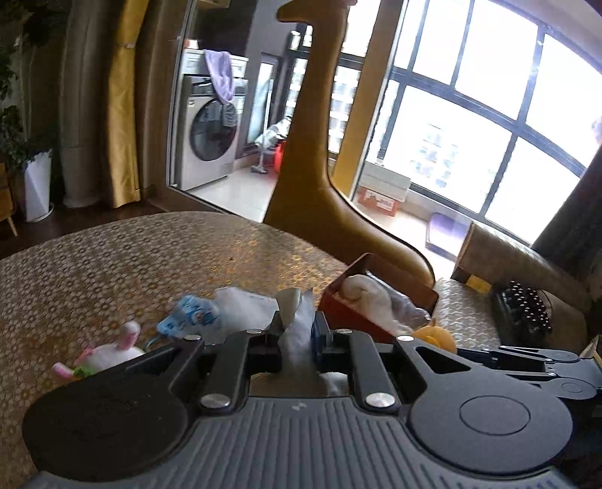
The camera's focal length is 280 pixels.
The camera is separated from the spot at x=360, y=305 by 477 mm.
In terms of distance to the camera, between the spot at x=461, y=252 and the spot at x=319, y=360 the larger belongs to the spot at x=461, y=252.
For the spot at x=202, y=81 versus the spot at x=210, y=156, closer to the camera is the spot at x=202, y=81.
